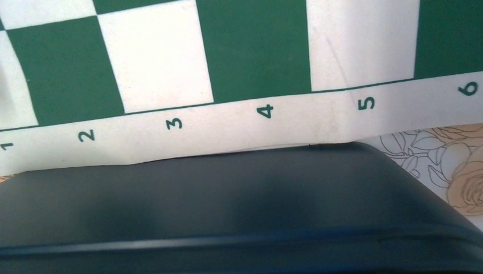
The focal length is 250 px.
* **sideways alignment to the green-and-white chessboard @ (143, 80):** 4.1 centimetres to the left
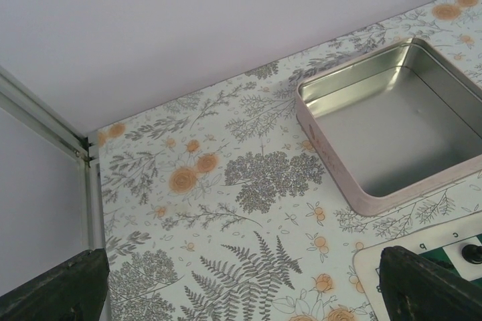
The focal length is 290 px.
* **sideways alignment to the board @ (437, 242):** 21.1 centimetres to the right
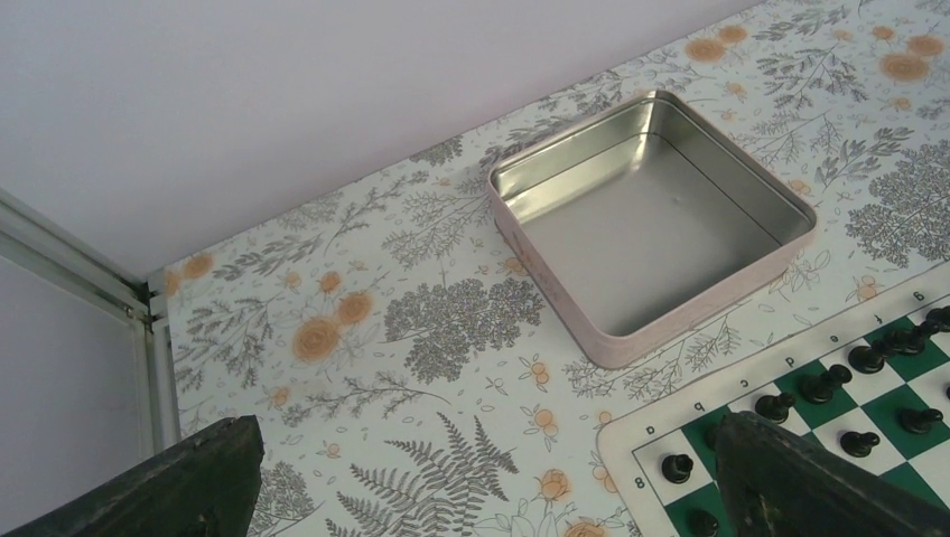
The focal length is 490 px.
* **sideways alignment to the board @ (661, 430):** 12.1 centimetres to the right
